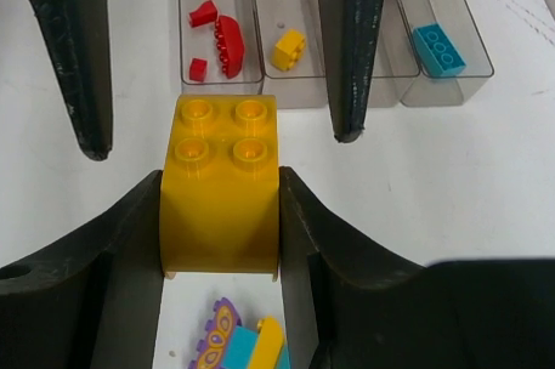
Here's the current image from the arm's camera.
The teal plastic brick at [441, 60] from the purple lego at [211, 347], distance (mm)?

~380 mm

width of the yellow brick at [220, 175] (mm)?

~31 mm

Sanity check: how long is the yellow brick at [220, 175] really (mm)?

~52 mm

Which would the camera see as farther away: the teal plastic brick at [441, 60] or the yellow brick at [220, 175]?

the teal plastic brick

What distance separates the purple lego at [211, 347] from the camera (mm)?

~363 mm

